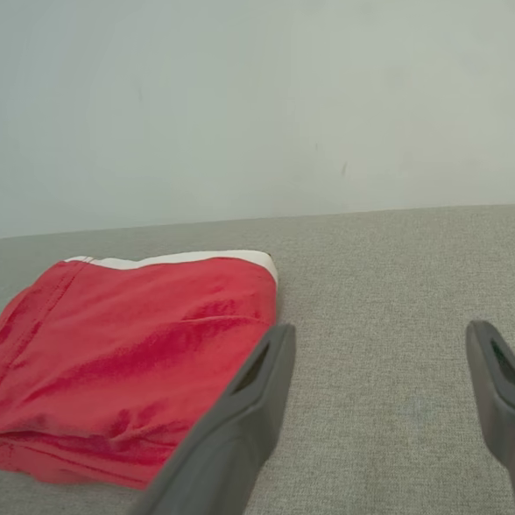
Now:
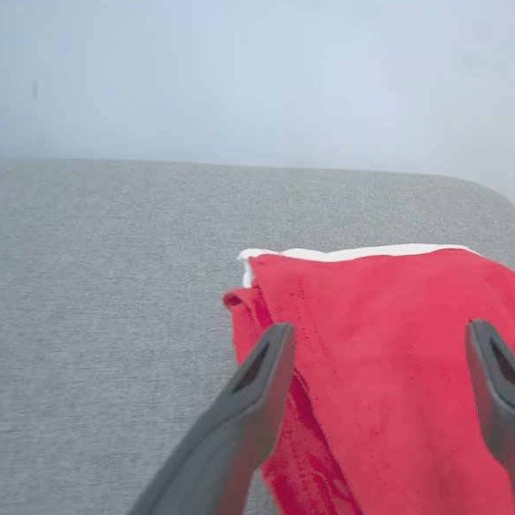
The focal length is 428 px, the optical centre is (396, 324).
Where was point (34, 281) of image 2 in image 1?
[420, 276]
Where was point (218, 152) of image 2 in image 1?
[475, 204]
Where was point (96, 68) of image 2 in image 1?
[394, 150]
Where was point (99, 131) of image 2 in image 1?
[388, 198]
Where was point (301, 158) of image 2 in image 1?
out of view
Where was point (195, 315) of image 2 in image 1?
out of view
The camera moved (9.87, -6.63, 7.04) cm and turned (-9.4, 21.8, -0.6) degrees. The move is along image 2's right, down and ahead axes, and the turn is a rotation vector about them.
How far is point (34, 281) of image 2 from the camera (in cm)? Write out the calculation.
Match in image 1: (420, 276)
Lens distortion: too large to triangulate
Estimated depth ≈ 23.4 cm
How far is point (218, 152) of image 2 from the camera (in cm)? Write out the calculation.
Match in image 1: (475, 204)
Lens distortion: small
With the camera's turn undone = (475, 204) rotated by (9.4, -21.8, 0.6) degrees = (311, 123)
Disparity in x = 311 − 218 = 93 px
Pixels from centre = 311 − 396 = -85 px
Depth = (focal length × move right − pixels from centre × move ahead) / disparity = (428 × 9.87 − (-85) × 7.04) / 93 = (4224.36 − (-598.4)) / 93 = 4822.76 / 93 = 51.9 cm
